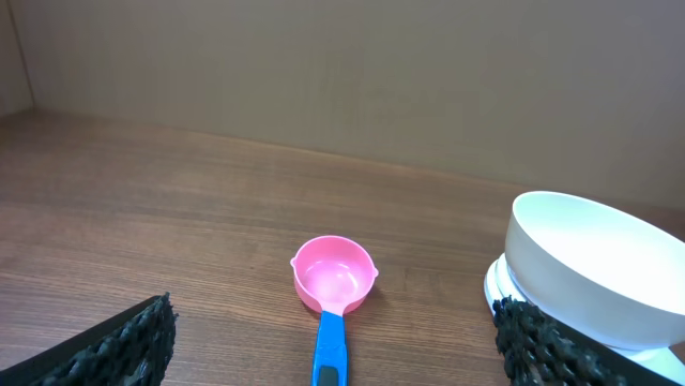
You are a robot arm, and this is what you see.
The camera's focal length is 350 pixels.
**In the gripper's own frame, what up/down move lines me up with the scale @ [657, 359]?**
The gripper's vertical error to the scale @ [657, 359], expressed in its own frame, is 7.3 inches down.

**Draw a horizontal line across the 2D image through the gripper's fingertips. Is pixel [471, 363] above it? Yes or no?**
No.

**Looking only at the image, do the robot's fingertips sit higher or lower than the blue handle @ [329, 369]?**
In the image, the robot's fingertips appear higher than the blue handle @ [329, 369].

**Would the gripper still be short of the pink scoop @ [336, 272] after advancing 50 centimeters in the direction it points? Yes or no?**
No.

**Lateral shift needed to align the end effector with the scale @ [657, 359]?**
In the left-right direction, the scale @ [657, 359] is displaced from the claw by 10.6 inches to the right.

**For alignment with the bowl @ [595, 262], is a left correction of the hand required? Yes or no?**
No.

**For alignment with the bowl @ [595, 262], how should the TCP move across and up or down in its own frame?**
The sideways and vertical offset from the gripper's axis to the bowl @ [595, 262] is 10.5 inches to the right and 6.0 inches down.

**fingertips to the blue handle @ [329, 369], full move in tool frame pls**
The TCP reaches the blue handle @ [329, 369] after a tool-frame translation of 0.4 inches to the left, 5.8 inches down and 3.8 inches forward.

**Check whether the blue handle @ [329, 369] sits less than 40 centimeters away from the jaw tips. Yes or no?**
Yes.

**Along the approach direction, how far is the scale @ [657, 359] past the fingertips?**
For the fingertips to be even with the scale @ [657, 359], the arm must advance 5.2 inches.

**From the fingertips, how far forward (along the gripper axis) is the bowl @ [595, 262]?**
The approach-axis offset between the TCP and the bowl @ [595, 262] is 8.9 inches.

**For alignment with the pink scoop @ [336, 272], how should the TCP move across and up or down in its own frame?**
In the gripper frame, pointing the fingers straight at the pink scoop @ [336, 272] calls for a shift of 0.3 inches to the left and 5.9 inches down.

